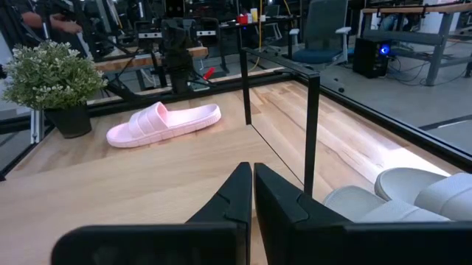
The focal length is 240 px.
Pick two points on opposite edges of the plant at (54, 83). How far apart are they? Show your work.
True span ≈ 14.4 cm
Endpoints: (52, 108), (59, 43)
Span in pixels = √((59 − 52)² + (108 − 43)²) = 65 px
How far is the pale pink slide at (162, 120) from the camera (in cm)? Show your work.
True span ≈ 25.0 cm
Endpoints: (106, 136), (217, 105)
Span in pixels = √((217 − 106)² + (136 − 105)²) = 115 px
Depth = focal length × true span / span in pixels = 240 × 25.0 / 115 = 52.2 cm
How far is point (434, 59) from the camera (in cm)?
274.5
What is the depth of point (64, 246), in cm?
3.5
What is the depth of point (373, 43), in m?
3.079
